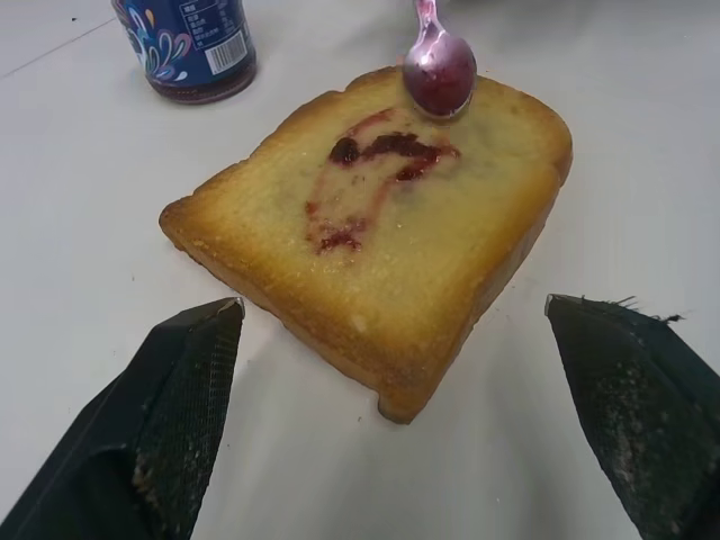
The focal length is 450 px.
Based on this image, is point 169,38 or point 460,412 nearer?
point 460,412

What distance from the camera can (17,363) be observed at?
0.472ft

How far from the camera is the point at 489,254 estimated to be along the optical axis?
0.133m

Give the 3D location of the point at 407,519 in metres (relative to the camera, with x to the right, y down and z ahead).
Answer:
(0.012, 0.062, 0.111)

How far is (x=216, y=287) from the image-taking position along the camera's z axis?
0.157m

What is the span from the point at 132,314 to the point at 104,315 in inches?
0.40

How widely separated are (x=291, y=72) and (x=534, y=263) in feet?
0.531

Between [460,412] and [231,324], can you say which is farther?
[460,412]

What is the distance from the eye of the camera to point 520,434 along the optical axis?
120 millimetres

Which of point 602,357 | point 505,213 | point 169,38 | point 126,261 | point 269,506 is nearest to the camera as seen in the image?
point 602,357

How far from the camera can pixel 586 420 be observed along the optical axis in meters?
0.086

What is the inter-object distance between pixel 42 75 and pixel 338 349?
25.3 centimetres

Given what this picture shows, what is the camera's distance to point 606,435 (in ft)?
0.260

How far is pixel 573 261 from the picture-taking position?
154 millimetres

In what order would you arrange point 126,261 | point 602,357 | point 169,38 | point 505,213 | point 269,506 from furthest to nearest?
point 169,38 > point 126,261 > point 505,213 > point 269,506 > point 602,357

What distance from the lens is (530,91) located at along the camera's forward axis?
0.692ft

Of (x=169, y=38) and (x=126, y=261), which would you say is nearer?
(x=126, y=261)

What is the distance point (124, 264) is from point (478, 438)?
0.137 metres

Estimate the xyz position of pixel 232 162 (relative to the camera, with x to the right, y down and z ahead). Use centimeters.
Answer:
(-5.6, -4.9, 19.6)

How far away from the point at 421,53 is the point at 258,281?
10.5 cm

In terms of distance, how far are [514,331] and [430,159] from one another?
0.217 ft

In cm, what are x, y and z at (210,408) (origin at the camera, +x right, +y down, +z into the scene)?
(-2.8, 2.5, 8.3)

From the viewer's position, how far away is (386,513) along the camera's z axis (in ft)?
0.368
